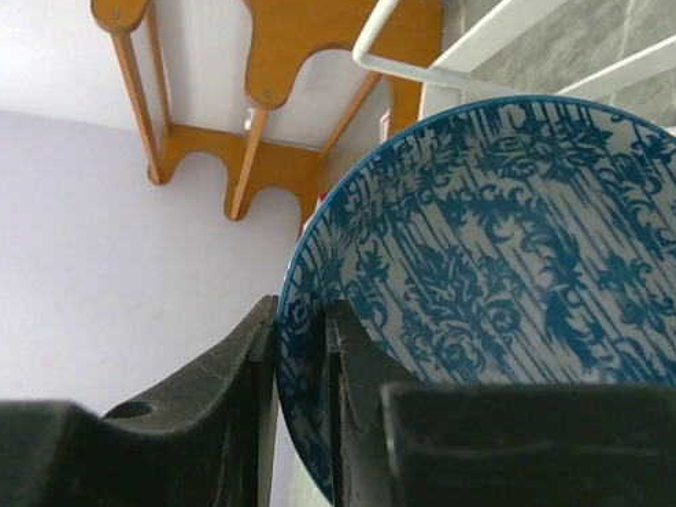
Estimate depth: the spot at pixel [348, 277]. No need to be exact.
Approximately 16cm
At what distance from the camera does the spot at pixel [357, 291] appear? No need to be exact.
Approximately 16cm
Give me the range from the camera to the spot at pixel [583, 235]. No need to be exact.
Approximately 16cm
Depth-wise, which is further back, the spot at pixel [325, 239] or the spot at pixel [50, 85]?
The spot at pixel [50, 85]
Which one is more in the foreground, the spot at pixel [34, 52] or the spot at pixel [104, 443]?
The spot at pixel [104, 443]
